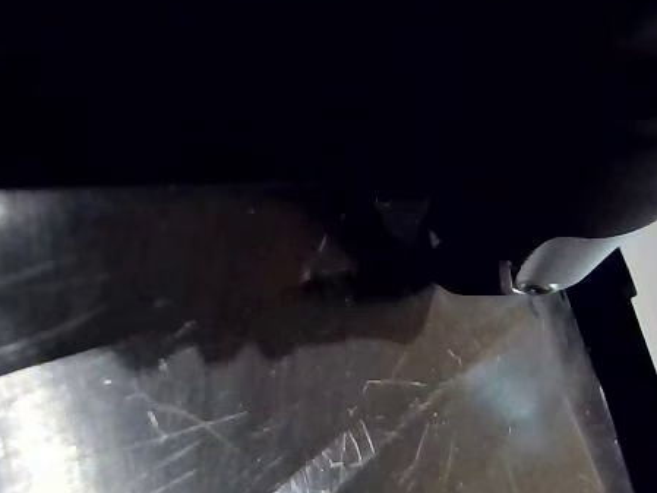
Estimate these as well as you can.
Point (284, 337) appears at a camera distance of 8.8 cm.
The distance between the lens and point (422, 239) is 11.5 cm.
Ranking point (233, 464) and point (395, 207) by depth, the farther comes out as point (395, 207).
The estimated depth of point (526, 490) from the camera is 12.5 cm.
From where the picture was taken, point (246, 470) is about 7.4 cm away.
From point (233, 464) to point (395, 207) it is 7.0 cm.
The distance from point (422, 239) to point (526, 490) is 8.4 cm.
